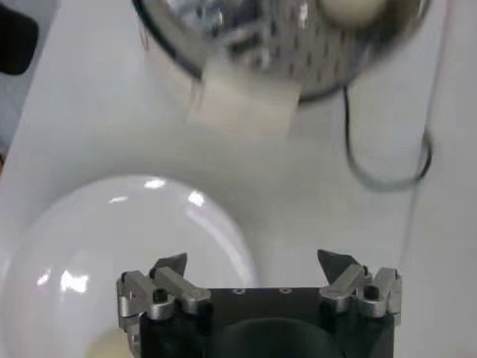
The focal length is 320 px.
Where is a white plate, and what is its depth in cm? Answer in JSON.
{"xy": [130, 220], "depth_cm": 42.0}
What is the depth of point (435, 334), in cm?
51.1
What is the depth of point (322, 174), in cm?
49.4
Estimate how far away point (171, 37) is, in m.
0.268
